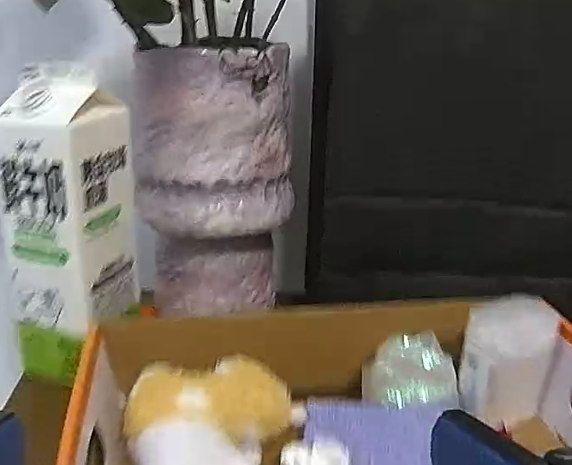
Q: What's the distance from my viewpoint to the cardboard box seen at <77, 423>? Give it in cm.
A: 30.3 cm
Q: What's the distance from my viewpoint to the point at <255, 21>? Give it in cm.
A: 54.9 cm
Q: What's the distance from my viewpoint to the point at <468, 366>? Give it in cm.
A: 40.6 cm
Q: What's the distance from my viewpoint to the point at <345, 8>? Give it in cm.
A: 45.5 cm
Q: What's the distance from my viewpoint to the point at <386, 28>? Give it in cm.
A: 46.2 cm
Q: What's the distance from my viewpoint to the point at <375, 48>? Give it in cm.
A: 46.6 cm
